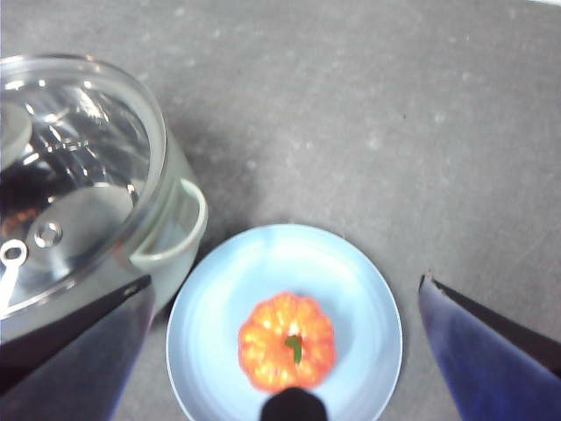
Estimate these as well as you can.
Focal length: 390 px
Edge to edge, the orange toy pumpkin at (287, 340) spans 7.3 cm.
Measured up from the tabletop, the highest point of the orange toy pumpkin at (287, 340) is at 6.0 cm.
